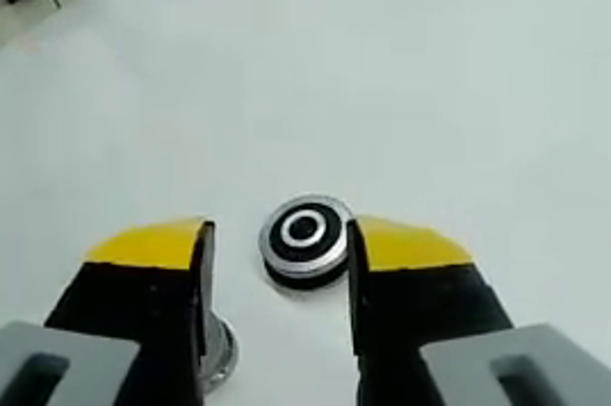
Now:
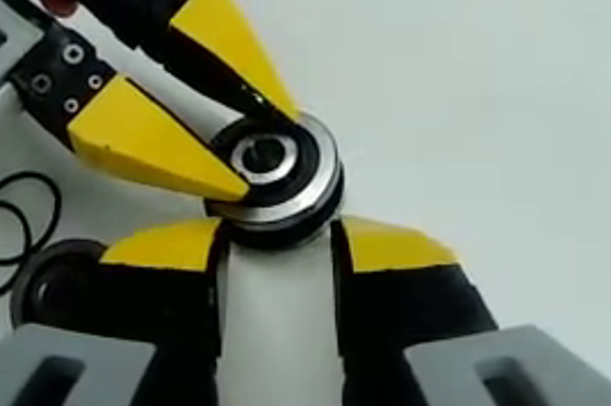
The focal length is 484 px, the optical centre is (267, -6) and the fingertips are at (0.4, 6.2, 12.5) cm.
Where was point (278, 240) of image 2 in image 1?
[309, 284]
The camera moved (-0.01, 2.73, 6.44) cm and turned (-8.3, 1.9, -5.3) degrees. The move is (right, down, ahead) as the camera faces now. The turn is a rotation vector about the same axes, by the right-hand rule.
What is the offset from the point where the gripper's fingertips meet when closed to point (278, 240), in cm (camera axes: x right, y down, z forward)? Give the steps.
Match in image 1: (309, 284)
Lens distortion: too large to triangulate
Estimated depth ≈ 12.3 cm
Right of the camera ≈ 0.3 cm
Down from the camera ≈ 6.9 cm
From the fingertips = (right, down, depth) − fingertips = (0.3, 6.9, 12.3) − (0.4, 6.2, 12.5) = (-0.1, 0.7, -0.2) cm
Would the fingertips close on that exact spot? yes
